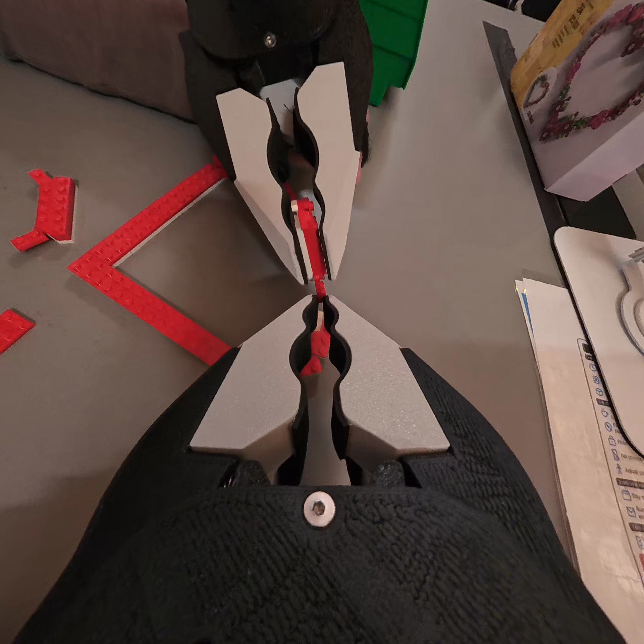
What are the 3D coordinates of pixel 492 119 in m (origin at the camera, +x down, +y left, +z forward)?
(-0.259, -0.218, 0.346)

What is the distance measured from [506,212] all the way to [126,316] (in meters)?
0.354

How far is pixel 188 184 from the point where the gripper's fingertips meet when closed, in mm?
147

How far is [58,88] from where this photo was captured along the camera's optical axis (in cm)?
22.4

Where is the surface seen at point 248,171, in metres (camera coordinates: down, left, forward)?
(-0.077, 0.037, 0.138)

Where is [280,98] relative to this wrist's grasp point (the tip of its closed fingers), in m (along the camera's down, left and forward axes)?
(-0.115, 0.023, 0.002)

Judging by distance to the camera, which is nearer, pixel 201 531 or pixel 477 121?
pixel 201 531

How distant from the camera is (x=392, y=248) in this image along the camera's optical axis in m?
0.235

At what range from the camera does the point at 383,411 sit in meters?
0.073

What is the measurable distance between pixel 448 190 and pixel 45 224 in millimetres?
331

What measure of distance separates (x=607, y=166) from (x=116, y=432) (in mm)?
478

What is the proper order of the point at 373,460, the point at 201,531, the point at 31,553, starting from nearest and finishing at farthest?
the point at 201,531 → the point at 373,460 → the point at 31,553

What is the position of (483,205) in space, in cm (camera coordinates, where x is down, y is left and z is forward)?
(-12.1, -16.7, 28.0)

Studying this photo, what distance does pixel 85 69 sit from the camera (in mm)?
214

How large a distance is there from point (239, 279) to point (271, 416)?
0.142 meters

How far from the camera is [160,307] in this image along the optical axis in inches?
6.61

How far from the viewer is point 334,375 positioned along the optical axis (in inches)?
7.18

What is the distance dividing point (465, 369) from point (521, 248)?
15.4 centimetres

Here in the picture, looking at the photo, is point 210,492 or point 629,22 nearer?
point 210,492

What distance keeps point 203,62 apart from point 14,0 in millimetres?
190

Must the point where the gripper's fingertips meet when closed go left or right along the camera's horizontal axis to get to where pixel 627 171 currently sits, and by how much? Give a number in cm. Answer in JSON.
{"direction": "right", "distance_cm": 31.9}

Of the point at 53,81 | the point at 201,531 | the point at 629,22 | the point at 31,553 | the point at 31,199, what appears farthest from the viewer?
the point at 629,22

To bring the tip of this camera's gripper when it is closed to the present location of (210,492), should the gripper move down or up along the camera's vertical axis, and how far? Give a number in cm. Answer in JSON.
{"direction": "down", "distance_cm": 4.9}

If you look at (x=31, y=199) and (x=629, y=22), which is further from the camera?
(x=629, y=22)

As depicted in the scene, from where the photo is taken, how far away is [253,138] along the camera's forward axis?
136mm

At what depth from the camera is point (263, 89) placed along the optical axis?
151mm

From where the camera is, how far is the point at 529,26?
19.41 inches
